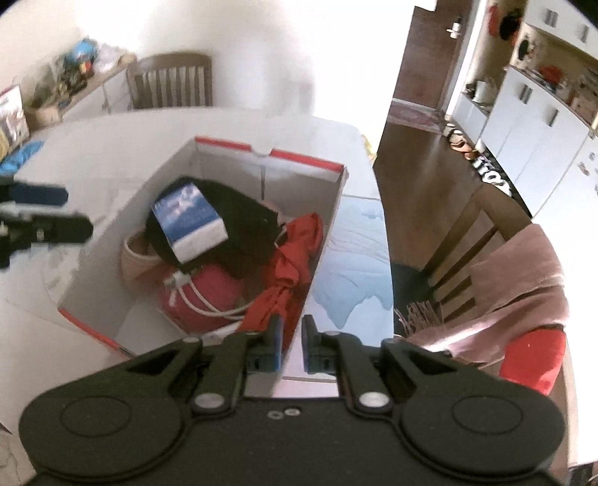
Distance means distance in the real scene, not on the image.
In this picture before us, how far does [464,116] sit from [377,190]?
266.9cm

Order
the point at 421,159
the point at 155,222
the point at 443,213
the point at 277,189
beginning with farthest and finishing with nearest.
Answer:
the point at 421,159, the point at 443,213, the point at 277,189, the point at 155,222

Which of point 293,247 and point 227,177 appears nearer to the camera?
point 293,247

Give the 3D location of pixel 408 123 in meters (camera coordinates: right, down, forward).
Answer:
(1.057, -1.245, 2.281)

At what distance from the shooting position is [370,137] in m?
1.355

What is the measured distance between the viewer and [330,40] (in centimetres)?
95.0

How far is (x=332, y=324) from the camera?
1.039ft

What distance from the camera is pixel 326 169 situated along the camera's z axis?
0.324 meters

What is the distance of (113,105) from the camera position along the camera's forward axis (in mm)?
923

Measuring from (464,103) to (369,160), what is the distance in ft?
8.604

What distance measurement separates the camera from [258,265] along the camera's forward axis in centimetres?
27.9

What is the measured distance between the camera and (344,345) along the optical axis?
0.284 ft

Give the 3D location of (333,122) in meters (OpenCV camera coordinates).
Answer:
(0.085, -0.307, 0.593)

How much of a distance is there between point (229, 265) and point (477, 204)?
1.875 feet

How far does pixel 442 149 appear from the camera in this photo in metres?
2.091

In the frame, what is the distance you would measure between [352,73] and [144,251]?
1.234 metres

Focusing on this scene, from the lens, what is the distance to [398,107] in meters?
2.470

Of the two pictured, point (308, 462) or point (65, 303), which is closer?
point (308, 462)

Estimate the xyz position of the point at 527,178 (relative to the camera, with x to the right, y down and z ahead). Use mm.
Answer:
(1657, -551, 1433)

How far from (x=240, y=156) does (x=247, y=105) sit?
1091 millimetres

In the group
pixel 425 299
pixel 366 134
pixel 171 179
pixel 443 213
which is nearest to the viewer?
pixel 171 179

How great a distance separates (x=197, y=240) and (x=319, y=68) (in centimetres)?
119.8

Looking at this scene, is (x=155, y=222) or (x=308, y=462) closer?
(x=308, y=462)
